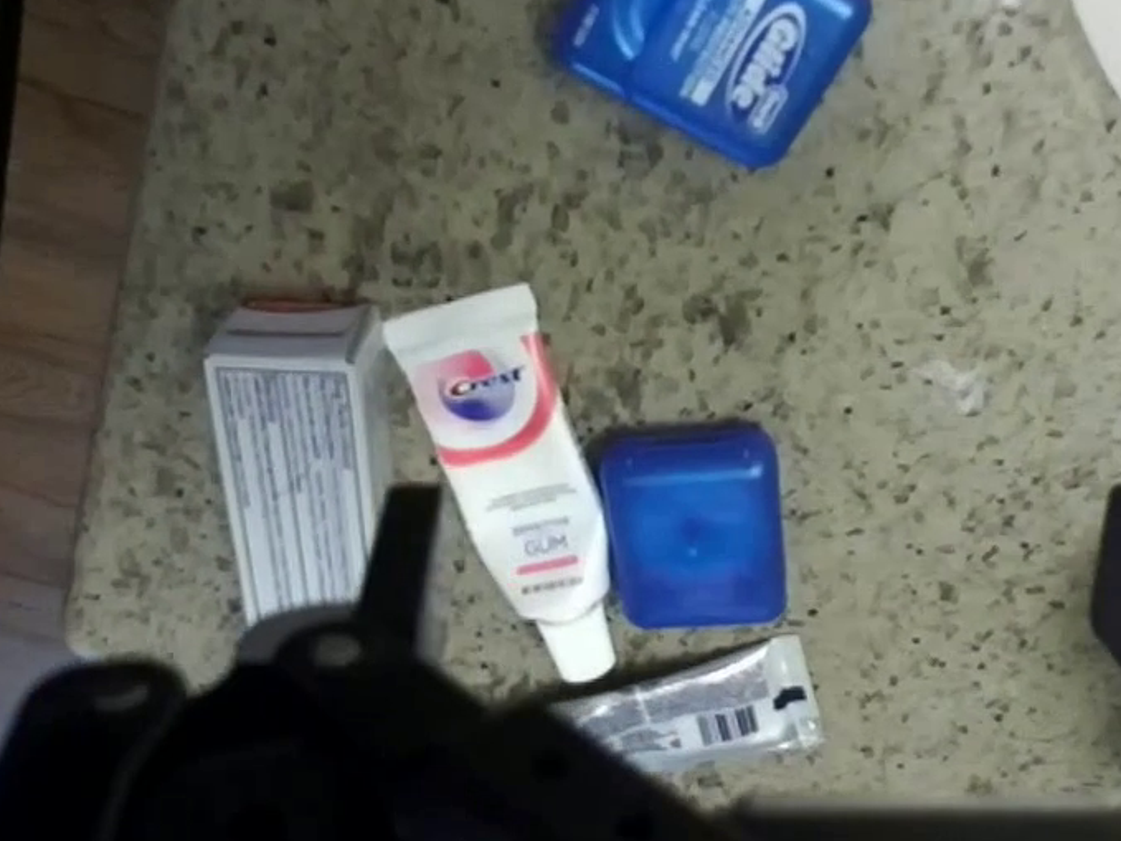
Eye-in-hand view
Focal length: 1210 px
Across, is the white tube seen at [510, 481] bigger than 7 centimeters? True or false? false
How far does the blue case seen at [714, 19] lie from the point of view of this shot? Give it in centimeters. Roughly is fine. 23 centimeters
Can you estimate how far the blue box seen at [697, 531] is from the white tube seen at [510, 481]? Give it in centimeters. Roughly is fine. 5 centimeters
